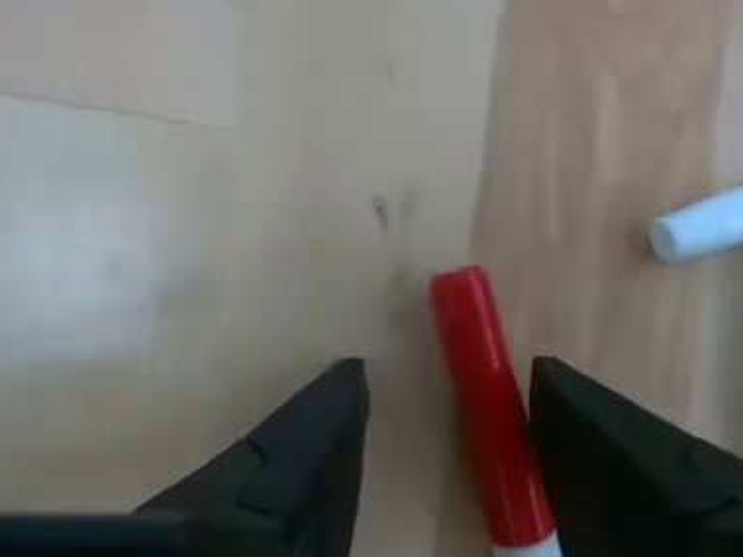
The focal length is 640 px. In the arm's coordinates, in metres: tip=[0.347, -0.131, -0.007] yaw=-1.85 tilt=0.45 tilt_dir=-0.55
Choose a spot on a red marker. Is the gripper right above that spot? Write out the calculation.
Red marker: at (516, 514)
Where the gripper would land: (451, 390)
Gap right in the image ≈ 0.010 m
Gap up in the image ≈ -0.020 m
Image right, in the arm's axes = (cos(yaw), sin(yaw)) = (cos(-1.85), sin(-1.85)) = (-0.276, -0.961)
Image up, in the arm's axes = (-sin(yaw), cos(yaw)) = (0.961, -0.276)
Move = gap right × image right + gap up × image up = 0.010 × (-0.276, -0.961) + (-0.020) × (0.961, -0.276) = (-0.022, -0.004) m
New position = tip + move = (0.347, -0.131) + (-0.022, -0.004) = (0.325, -0.135) m
Length of the move = √((-0.022)² + (-0.004)²) = 0.022 m
Lined up (within 0.02 m)? 0.022 ≥ 0.02, so no
